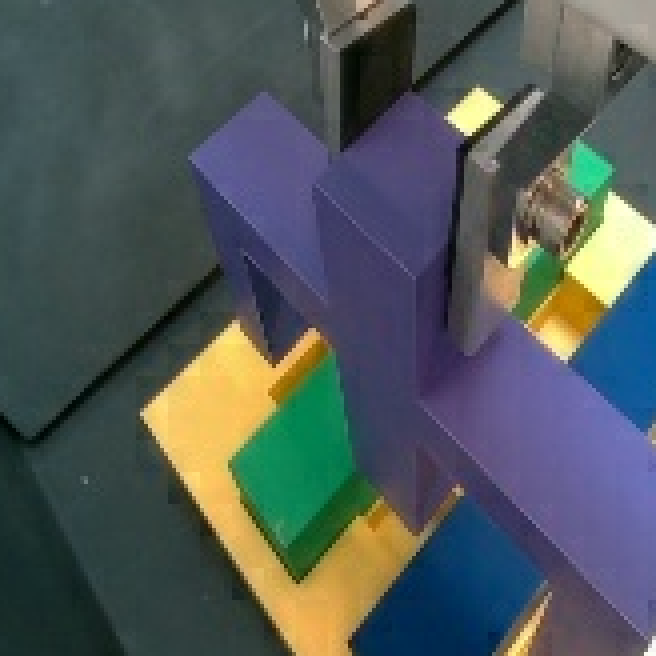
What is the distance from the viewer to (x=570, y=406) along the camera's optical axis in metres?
0.141

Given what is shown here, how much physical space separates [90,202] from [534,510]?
0.299m

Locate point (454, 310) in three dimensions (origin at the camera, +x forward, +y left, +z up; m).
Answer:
(0.130, -0.027, 0.003)

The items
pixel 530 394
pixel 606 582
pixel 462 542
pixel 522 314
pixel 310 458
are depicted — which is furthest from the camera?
pixel 522 314

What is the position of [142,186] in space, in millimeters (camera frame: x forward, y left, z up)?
(371, 105, 60)

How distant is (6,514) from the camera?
0.981 feet

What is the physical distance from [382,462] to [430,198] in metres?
0.079

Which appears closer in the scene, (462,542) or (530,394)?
(530,394)

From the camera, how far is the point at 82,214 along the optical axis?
35.9 centimetres

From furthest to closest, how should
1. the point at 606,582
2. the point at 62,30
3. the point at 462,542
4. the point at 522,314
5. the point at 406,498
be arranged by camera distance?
1. the point at 62,30
2. the point at 522,314
3. the point at 462,542
4. the point at 406,498
5. the point at 606,582

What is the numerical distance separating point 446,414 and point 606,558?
0.138 ft

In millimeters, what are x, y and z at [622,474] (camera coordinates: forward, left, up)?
(132, -65, -24)

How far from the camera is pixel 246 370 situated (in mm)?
295

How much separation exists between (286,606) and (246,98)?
242 millimetres

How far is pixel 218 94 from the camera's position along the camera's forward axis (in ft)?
1.268

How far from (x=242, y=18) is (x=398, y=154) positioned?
0.286 metres

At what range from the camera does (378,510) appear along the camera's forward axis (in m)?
0.277

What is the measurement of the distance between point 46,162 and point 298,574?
0.225 metres

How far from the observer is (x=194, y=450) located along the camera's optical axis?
0.280 m

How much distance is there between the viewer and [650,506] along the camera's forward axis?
0.421ft

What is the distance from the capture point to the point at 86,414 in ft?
1.190

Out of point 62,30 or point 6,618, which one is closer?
point 6,618

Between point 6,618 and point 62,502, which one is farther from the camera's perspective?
point 62,502
